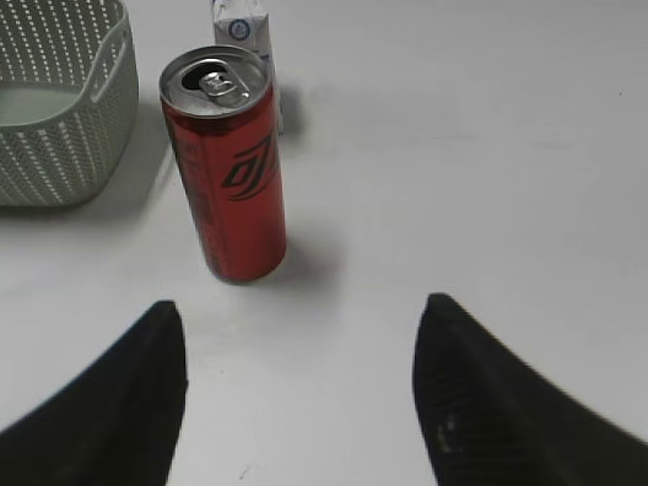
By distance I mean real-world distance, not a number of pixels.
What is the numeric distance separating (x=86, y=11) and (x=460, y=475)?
17.97 inches

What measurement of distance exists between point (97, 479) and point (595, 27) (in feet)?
1.898

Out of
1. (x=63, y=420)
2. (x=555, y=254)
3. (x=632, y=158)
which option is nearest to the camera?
(x=63, y=420)

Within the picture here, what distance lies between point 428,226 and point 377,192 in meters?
0.045

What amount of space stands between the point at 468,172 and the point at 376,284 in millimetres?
118

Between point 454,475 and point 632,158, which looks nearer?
point 454,475

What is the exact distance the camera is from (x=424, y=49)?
0.522 m

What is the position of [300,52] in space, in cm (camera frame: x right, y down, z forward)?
(-2.1, -16.7, 52.3)

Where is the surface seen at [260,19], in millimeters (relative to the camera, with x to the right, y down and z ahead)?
(-40, -143, 381)

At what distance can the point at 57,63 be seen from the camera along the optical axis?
48.8cm

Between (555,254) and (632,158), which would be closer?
(555,254)

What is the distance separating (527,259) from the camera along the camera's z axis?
0.387 metres

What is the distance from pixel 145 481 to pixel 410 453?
24.4 cm

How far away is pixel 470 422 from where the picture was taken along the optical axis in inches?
3.70

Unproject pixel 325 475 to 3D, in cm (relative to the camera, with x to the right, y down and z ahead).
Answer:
(0.1, 11.7, 30.9)

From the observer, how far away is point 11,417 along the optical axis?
1.078 ft

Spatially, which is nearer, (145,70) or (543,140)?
(543,140)

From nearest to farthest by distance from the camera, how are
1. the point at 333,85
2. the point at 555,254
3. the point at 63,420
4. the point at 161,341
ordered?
1. the point at 63,420
2. the point at 161,341
3. the point at 555,254
4. the point at 333,85

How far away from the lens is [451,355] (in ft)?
0.331

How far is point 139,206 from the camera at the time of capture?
41.8cm

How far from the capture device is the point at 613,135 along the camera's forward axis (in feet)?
1.490

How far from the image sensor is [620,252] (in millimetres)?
390

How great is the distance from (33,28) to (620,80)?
0.470 m
